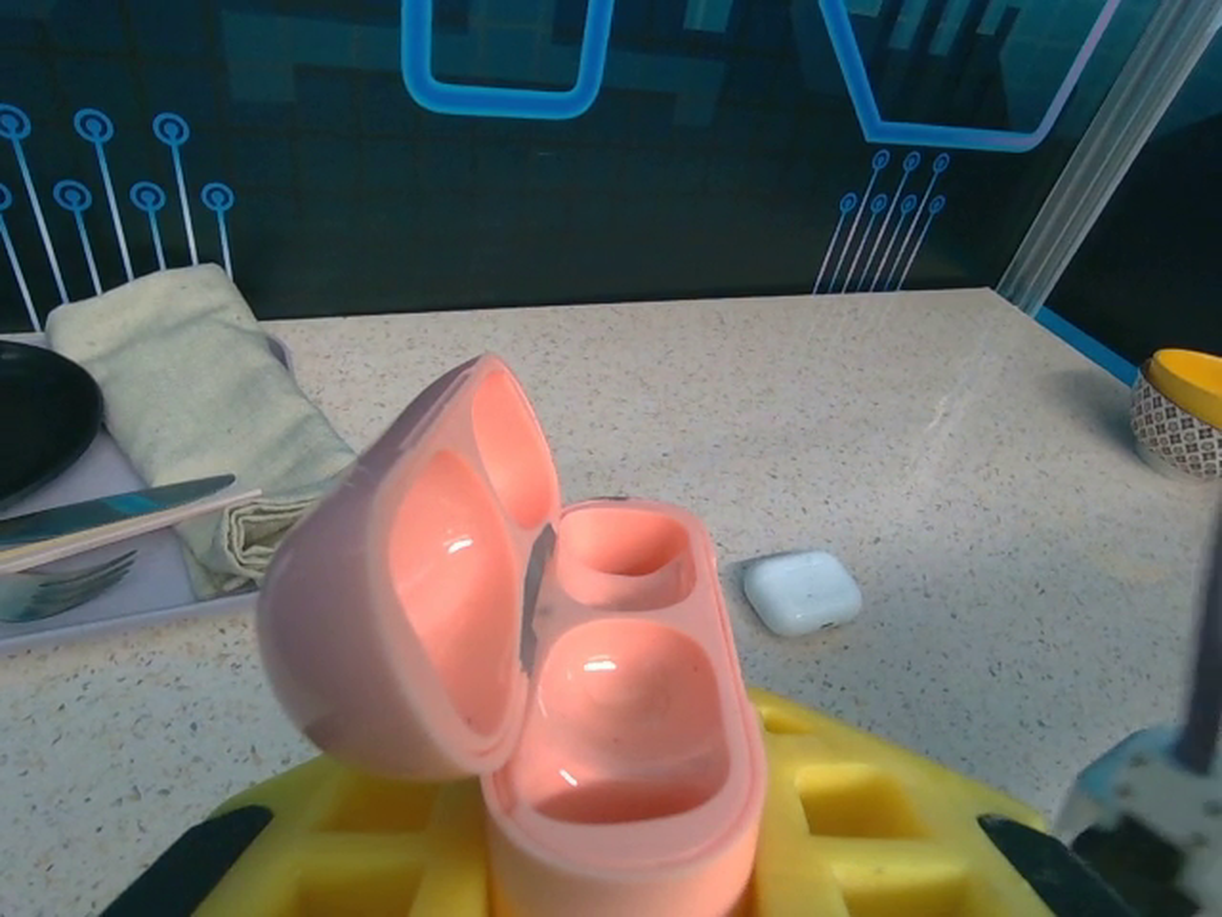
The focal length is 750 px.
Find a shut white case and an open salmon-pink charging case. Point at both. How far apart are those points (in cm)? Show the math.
Shut white case: at (800, 591), depth ≈ 38.2 cm
Open salmon-pink charging case: at (575, 669), depth ≈ 6.9 cm
Gap across the image ≈ 11.2 cm
Depth gap = 38.2 − 6.9 = 31.3 cm
Straight-line distance = √(gap across the image² + depth gap²) = √(11.2² + 31.3²) = 33.2 cm
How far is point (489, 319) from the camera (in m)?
0.562
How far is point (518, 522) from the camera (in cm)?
8.3
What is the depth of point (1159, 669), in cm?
41.4
